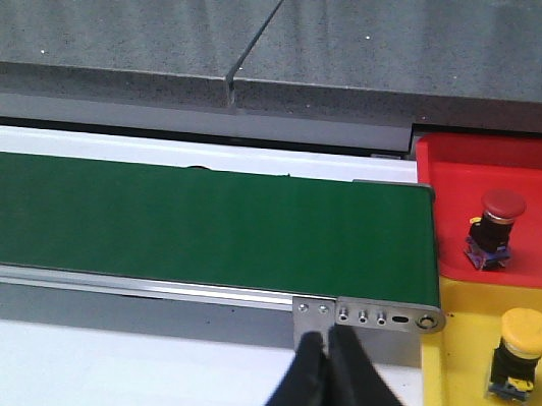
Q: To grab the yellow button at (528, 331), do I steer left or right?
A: Pretty sure it's right.
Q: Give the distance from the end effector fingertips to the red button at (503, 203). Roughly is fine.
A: Estimated at 15 inches.
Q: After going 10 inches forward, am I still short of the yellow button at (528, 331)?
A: No.
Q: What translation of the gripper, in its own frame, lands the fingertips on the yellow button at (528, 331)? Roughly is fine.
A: Move 5 inches to the right, 4 inches down and 8 inches forward.
